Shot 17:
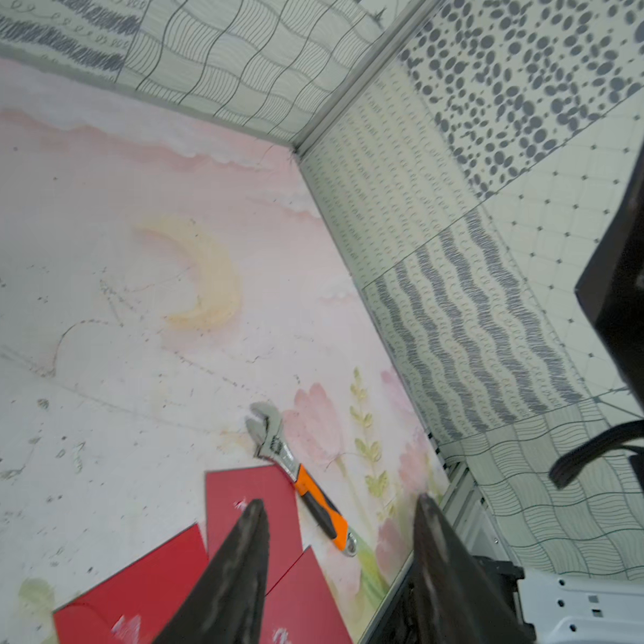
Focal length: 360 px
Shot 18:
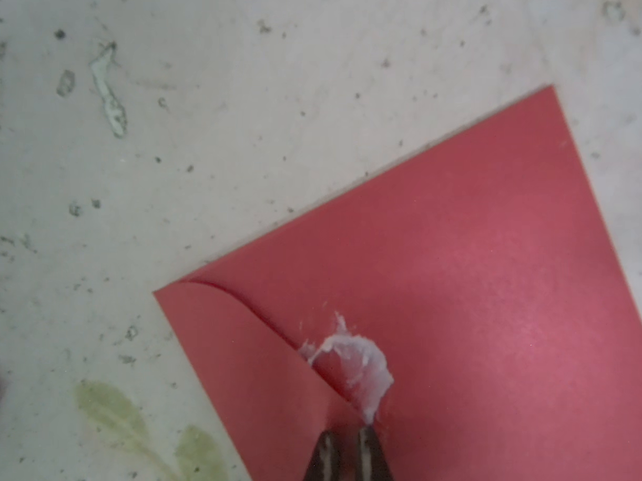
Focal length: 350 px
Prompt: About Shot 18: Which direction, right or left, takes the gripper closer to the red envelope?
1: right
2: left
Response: 1: right

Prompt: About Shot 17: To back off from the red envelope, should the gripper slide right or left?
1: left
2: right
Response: 2: right

